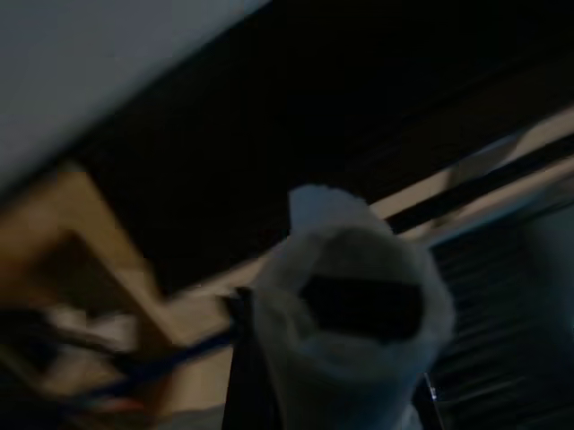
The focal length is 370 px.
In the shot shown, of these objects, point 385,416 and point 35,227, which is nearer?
point 385,416

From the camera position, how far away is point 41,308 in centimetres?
84.8

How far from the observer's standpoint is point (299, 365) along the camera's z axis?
55 mm

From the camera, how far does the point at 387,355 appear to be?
0.07 meters

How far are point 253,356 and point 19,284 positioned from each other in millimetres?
996

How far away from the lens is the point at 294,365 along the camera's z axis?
0.182ft

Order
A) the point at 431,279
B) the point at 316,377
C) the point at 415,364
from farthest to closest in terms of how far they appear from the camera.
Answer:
the point at 431,279
the point at 415,364
the point at 316,377

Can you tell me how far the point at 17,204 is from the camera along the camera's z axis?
0.34 m

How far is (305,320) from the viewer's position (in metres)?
0.06

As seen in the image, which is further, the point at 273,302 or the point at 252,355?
the point at 252,355

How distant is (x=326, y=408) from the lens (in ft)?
0.21

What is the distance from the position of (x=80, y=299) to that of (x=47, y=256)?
12.9 centimetres

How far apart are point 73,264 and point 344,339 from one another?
3.210ft

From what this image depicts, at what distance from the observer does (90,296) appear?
0.89 metres

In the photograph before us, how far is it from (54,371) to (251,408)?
38.43 inches

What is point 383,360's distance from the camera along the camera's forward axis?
67 millimetres

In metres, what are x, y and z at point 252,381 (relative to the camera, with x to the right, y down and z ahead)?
(-0.008, 0.036, 0.078)

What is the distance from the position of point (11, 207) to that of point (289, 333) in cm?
39.2

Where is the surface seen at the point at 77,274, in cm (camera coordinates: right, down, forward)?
(-52.2, 15.2, 88.4)

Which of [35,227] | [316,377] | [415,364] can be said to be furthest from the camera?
[35,227]

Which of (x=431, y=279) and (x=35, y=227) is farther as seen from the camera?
(x=35, y=227)

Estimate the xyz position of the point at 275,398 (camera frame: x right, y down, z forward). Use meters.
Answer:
(-0.003, 0.035, 0.068)

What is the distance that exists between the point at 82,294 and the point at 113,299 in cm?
7.1
